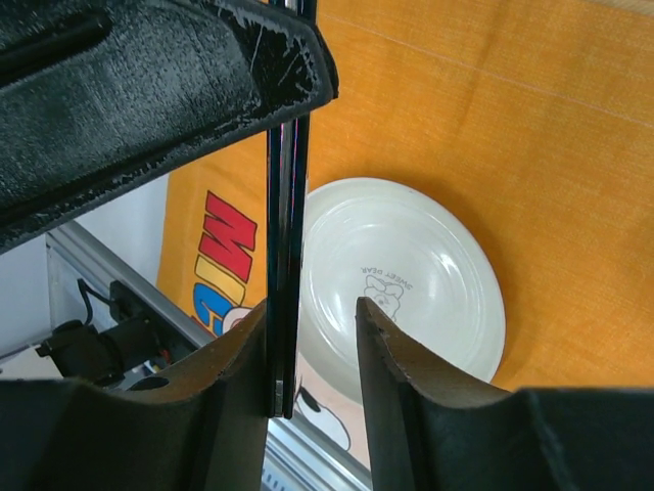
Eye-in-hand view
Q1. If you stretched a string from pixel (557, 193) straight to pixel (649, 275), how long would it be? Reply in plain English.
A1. ~6.7 cm

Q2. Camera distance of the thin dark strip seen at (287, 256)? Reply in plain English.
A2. I'd say 9.7 cm.

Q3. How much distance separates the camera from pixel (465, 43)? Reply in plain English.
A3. That's 24.4 cm.

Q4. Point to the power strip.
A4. I'd need a view that shows the power strip, and this one doesn't.

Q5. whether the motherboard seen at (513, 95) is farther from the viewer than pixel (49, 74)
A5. I can't see the motherboard here.

